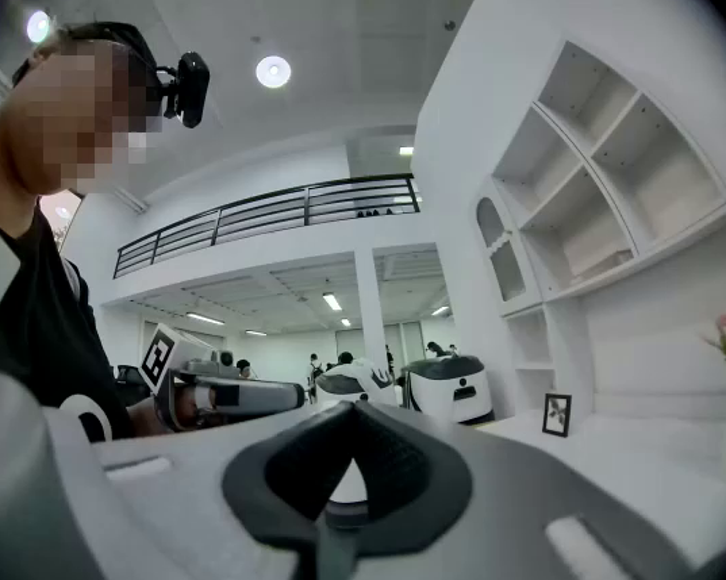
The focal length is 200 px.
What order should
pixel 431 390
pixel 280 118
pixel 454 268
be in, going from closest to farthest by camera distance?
pixel 431 390 → pixel 454 268 → pixel 280 118

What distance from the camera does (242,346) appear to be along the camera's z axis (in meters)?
5.314

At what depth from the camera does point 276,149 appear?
3.378m

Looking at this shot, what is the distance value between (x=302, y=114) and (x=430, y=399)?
4.421 meters

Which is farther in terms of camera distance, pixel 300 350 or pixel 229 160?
pixel 300 350

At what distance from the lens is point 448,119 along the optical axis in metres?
1.477

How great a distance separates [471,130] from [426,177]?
1.125 m

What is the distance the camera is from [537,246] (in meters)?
0.731

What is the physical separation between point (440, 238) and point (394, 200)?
3.460 ft

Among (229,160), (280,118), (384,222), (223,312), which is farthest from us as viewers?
(223,312)

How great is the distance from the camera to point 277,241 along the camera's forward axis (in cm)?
251.4

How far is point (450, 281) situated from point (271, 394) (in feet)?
7.311

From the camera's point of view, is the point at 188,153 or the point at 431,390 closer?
the point at 431,390

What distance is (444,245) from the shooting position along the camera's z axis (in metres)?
2.172

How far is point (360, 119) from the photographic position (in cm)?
312.0

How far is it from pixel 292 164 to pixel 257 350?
4873mm

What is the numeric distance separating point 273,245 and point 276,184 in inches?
62.84

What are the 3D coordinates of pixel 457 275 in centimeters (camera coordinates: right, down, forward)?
(93.9, -15.3, 192.8)

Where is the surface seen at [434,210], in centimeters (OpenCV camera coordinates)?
(84.5, -94.3, 226.7)

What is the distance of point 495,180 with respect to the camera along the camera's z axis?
0.849 m

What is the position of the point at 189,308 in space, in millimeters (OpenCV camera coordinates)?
(-4198, 418, 3989)

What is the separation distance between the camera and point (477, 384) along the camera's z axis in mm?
1191

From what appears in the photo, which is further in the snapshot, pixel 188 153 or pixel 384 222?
pixel 188 153
